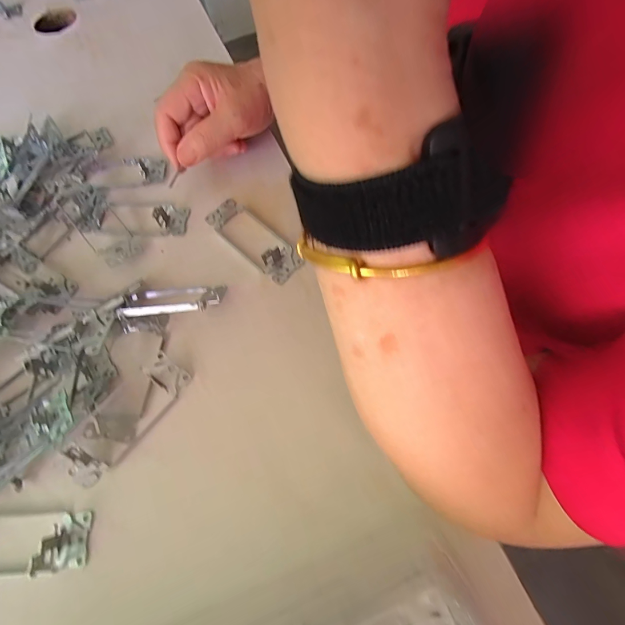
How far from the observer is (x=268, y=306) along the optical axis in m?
0.304

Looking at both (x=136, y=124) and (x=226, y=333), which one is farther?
(x=136, y=124)

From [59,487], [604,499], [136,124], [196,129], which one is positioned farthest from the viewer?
[136,124]

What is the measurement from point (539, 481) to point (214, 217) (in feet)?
1.033

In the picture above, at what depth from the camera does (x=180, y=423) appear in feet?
0.885

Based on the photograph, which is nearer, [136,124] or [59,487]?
[59,487]

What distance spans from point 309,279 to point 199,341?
0.106m

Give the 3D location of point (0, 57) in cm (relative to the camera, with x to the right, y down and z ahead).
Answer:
(-41.9, -34.1, 47.1)

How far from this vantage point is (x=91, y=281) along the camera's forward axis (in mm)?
316

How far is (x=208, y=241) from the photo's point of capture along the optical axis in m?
0.329

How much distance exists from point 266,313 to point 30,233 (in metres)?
0.250

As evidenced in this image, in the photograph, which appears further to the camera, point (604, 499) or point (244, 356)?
point (244, 356)

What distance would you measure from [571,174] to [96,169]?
40.6cm

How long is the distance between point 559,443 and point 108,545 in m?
0.280

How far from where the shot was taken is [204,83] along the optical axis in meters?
0.306

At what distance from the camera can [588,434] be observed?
0.145 meters

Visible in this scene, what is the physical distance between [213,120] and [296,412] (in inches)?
10.28

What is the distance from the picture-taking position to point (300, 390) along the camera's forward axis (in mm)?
278

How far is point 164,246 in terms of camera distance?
0.331m

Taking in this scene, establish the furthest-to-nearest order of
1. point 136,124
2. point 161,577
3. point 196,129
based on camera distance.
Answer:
point 136,124
point 196,129
point 161,577

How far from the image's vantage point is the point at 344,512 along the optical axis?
0.773ft

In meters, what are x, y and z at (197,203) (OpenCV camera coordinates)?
(-0.113, -0.106, 0.343)

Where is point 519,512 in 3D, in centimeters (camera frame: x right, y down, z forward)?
(9.4, 9.1, 16.2)
